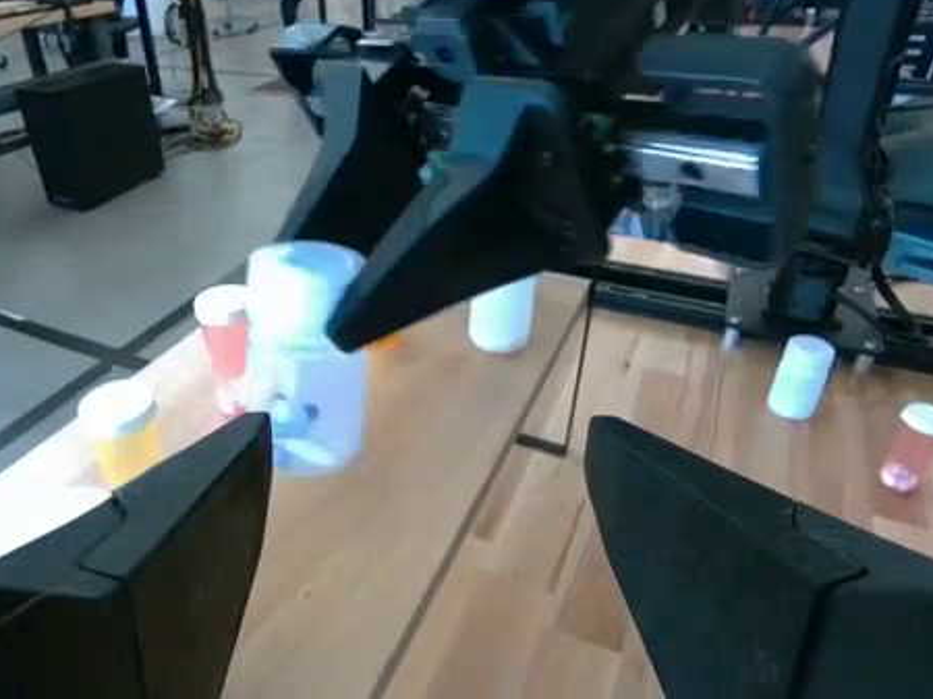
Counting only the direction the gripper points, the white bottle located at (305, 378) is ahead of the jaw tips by 0.069 meters.
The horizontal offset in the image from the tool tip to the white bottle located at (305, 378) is 0.031 meters left.
